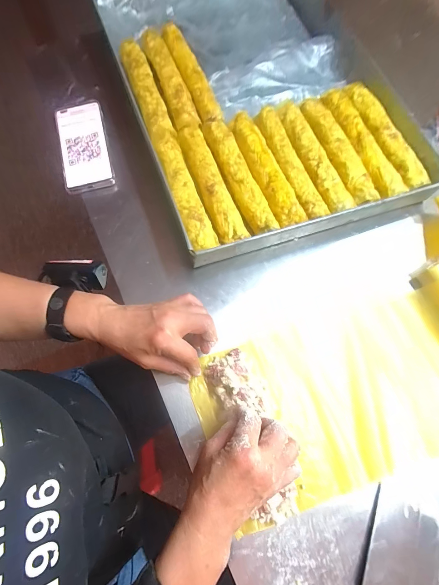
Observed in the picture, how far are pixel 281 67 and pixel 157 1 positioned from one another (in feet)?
0.920

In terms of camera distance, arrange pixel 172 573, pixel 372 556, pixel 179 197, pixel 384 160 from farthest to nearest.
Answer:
pixel 384 160 → pixel 179 197 → pixel 372 556 → pixel 172 573

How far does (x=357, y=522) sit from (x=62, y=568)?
1.012ft

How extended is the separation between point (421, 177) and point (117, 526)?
646mm

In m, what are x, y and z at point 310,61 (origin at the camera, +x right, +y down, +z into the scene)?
(0.150, -0.383, 0.586)

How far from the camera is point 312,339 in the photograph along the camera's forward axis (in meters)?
0.356

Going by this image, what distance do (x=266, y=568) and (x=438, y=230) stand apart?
55.9 centimetres

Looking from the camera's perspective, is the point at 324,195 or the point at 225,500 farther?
the point at 324,195

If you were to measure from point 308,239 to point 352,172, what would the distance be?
0.115 metres

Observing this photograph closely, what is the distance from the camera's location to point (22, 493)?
0.138 m

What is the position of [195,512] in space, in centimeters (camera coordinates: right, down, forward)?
(-2.2, 20.0, 20.5)

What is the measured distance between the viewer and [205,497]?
0.208m

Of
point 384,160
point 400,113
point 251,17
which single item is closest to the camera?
point 384,160

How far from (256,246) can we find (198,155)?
17.0cm

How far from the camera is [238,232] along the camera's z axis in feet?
1.319

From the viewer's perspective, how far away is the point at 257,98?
547 millimetres

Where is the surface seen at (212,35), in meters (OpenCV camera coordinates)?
(-0.024, -0.451, 0.607)

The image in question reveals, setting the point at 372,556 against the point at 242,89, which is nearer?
the point at 372,556

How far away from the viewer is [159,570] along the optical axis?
18.1cm

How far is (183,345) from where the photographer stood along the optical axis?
0.960 feet

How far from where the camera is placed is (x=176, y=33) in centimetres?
54.7

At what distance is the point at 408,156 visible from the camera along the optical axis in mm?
481

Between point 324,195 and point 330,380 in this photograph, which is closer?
point 330,380
